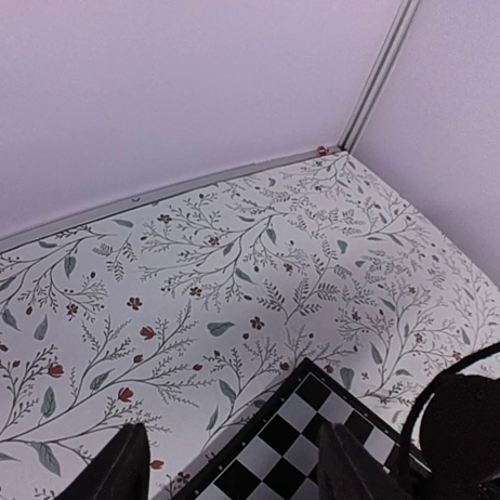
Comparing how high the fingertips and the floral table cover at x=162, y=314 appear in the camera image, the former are lower.
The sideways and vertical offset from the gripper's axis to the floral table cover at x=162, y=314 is 3.1 inches left and 5.7 inches down.
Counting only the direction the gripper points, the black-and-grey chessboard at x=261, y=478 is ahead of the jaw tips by 4.4 inches.
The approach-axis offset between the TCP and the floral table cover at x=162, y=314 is 10.7 inches.
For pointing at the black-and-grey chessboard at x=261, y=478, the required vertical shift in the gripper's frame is down.
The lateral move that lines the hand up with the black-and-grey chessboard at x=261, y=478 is 1.0 inches right.
